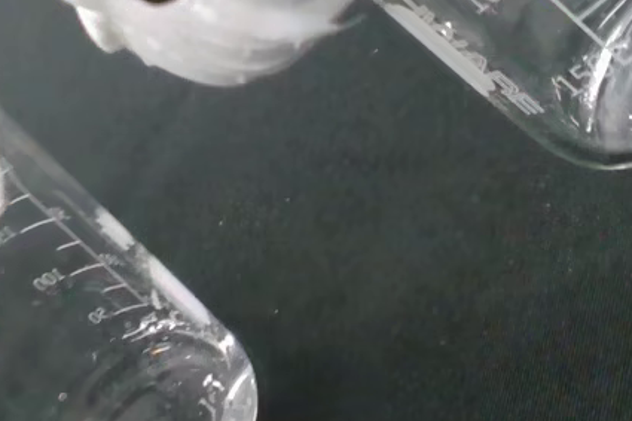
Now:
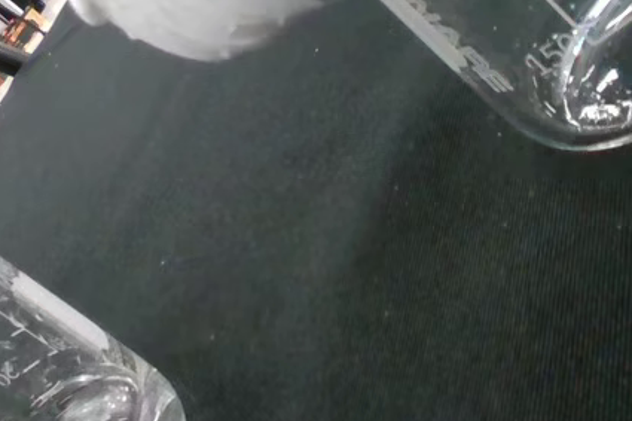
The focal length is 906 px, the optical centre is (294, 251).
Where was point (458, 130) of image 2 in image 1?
[519, 181]
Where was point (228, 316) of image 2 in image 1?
[290, 294]
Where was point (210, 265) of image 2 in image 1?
[271, 239]
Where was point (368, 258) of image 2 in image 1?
[428, 278]
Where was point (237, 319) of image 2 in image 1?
[300, 299]
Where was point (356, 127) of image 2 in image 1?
[420, 145]
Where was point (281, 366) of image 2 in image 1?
[344, 355]
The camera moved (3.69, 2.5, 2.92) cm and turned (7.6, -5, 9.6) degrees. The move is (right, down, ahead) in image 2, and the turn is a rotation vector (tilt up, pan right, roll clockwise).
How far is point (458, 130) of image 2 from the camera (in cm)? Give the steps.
In image 1: (519, 181)
Lens distortion: small
Corrected for the turn = (519, 181) rotated by (-7.6, 5, -9.6) degrees = (598, 257)
Shift in x = 598 − 458 = 140 px
Pixels from centre = 598 − 294 = 304 px
Depth = (focal length × move right − pixels from centre × move ahead) / shift = (906 × 3.69 − 304 × 2.92) / 140 = (3343.14 − 887.68) / 140 = 2455.46 / 140 = 17.5 cm
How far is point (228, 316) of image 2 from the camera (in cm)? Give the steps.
In image 1: (290, 294)
Lens distortion: small
Corrected for the turn = (290, 294) rotated by (-7.6, 5, -9.6) degrees = (387, 409)
Shift in x = 387 − 228 = 159 px
Pixels from centre = 387 − 294 = 93 px
Depth = (focal length × move right − pixels from centre × move ahead) / shift = (906 × 3.69 − 93 × 2.92) / 159 = (3343.14 − 271.56) / 159 = 3071.58 / 159 = 19.3 cm
